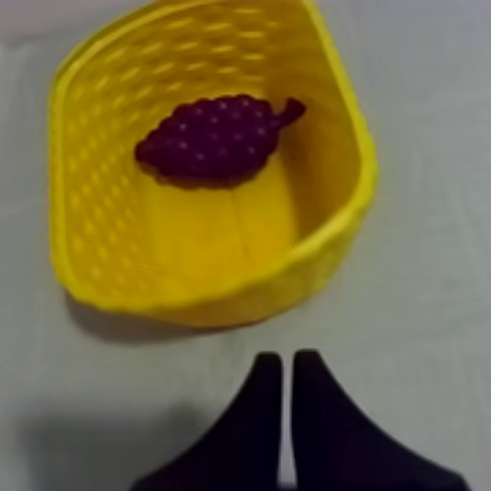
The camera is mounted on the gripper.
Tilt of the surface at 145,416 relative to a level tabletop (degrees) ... 0°
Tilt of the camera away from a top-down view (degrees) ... 27°
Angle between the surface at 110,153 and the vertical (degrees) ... 13°
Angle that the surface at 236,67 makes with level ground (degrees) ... 81°
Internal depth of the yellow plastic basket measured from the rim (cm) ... 11.7 centimeters
